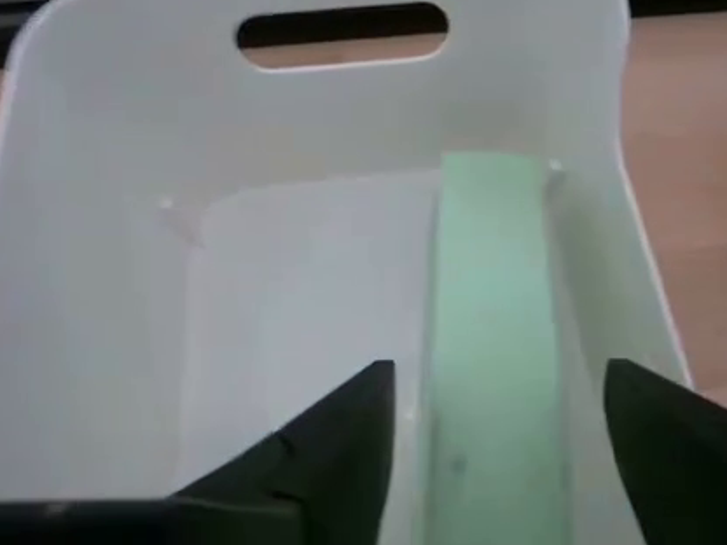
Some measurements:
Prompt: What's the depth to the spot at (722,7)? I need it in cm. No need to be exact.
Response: 23 cm

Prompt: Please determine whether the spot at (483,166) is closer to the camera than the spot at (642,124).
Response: yes

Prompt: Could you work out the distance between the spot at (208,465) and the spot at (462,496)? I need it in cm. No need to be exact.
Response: 9 cm

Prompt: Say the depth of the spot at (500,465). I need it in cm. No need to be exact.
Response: 10 cm

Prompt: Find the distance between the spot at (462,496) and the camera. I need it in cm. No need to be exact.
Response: 10 cm

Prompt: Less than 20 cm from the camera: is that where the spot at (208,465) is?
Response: yes

